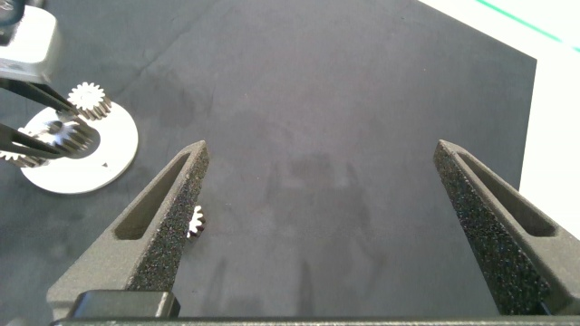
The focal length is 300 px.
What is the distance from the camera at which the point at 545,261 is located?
6.9 cm

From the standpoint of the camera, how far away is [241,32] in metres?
0.508

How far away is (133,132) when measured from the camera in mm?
402

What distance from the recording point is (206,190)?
1.300 feet

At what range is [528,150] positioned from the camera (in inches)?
20.22

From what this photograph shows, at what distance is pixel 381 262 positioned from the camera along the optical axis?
1.305 feet

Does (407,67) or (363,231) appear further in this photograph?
(407,67)

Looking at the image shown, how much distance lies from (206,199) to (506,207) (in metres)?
0.354

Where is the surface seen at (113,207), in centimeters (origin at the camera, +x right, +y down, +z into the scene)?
(-22.8, 5.6, 36.9)

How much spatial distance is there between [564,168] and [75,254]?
0.755m

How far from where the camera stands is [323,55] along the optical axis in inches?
20.37

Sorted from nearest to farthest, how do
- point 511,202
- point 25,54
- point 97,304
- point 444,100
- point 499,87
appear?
1. point 97,304
2. point 511,202
3. point 25,54
4. point 444,100
5. point 499,87

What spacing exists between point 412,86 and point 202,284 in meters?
0.463

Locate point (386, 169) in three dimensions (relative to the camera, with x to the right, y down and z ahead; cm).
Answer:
(14.2, 1.0, 45.2)

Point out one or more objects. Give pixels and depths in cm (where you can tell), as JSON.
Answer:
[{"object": "plate", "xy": [86, 163], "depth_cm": 37.6}, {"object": "smaller gear", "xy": [194, 220]}]

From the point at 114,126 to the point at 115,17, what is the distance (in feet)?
0.686

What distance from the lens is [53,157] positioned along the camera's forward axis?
32.3 centimetres
